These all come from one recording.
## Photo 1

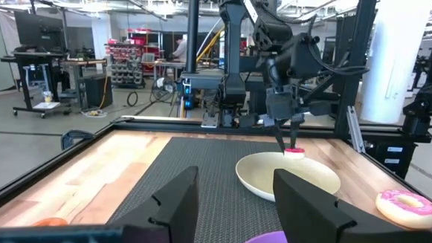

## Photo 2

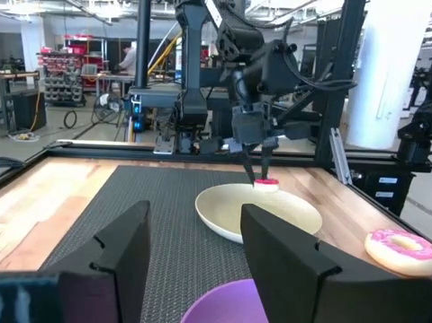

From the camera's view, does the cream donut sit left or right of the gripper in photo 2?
right

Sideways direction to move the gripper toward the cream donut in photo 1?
right

